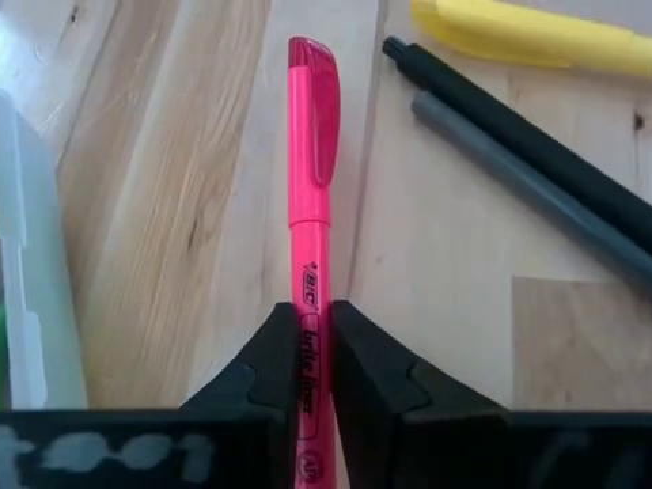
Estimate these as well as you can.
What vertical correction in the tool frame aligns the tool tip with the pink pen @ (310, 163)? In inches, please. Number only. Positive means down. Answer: -1.5
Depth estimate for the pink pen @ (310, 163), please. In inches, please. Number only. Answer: 4.5
